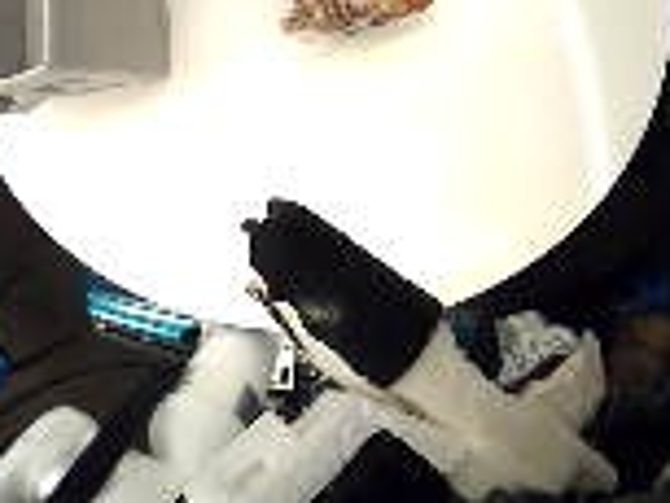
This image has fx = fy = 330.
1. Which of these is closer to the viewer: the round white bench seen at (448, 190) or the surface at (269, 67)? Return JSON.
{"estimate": "surface at (269, 67)"}
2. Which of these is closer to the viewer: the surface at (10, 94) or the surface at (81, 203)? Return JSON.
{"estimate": "surface at (10, 94)"}
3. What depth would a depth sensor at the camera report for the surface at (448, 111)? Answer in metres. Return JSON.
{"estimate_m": 0.279}
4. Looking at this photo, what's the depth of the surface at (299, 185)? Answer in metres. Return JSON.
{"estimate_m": 0.314}
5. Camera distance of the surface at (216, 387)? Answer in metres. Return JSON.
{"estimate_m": 0.321}
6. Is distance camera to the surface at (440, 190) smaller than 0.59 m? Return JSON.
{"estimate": true}
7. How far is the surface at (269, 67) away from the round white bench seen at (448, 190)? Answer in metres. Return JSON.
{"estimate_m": 0.201}
